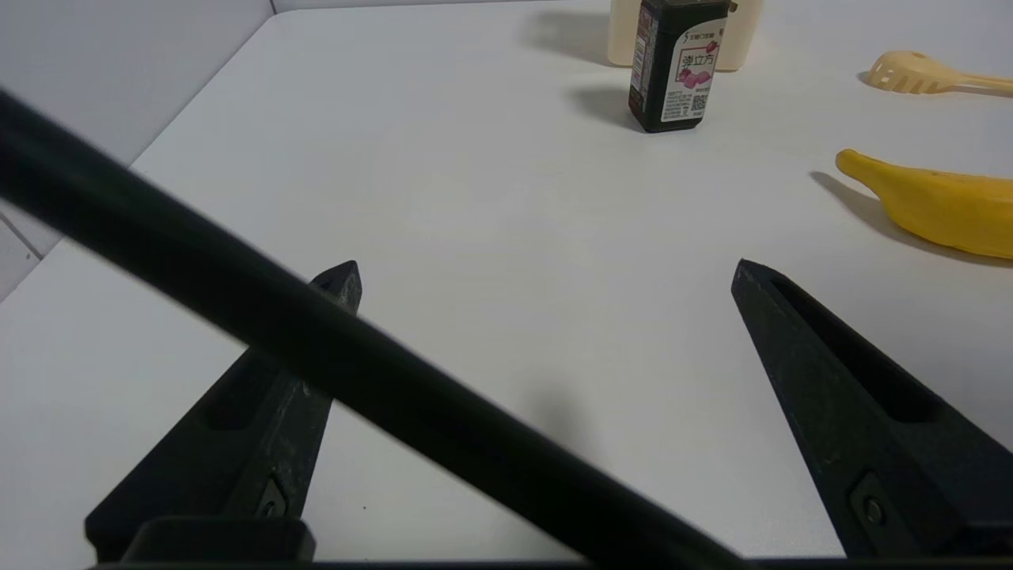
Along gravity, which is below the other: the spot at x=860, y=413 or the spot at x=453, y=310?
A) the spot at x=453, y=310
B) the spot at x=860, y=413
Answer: A)
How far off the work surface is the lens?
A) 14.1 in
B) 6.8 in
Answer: B)
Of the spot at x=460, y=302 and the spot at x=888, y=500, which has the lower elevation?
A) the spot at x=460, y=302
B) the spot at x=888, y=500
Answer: A)
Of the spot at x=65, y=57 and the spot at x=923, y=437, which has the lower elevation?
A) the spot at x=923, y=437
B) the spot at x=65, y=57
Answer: B)
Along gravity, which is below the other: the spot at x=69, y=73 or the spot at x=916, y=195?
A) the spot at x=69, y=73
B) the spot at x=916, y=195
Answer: B)
